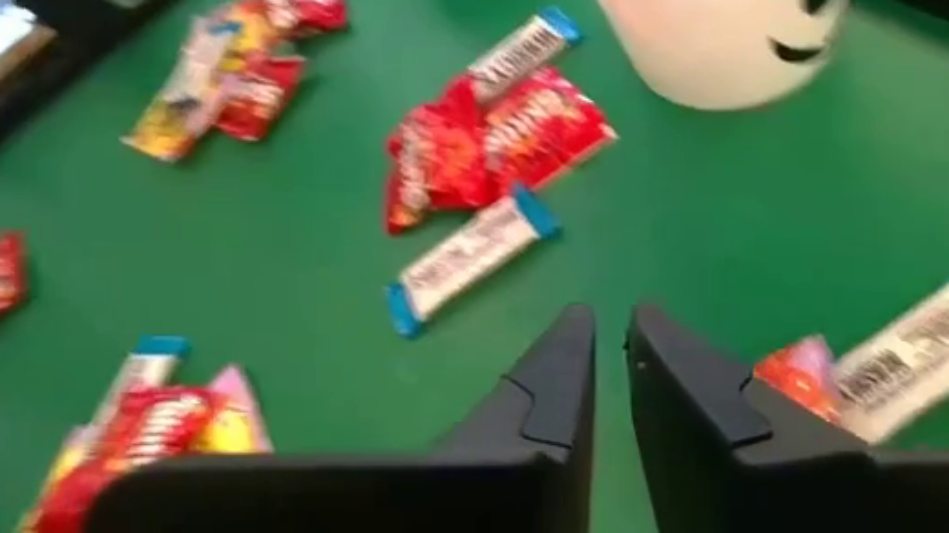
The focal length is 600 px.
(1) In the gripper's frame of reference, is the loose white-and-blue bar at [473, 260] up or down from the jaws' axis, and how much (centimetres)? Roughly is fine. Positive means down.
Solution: 6
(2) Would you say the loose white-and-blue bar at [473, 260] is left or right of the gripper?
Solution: left
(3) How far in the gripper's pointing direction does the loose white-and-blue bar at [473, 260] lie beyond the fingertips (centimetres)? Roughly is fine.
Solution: 18
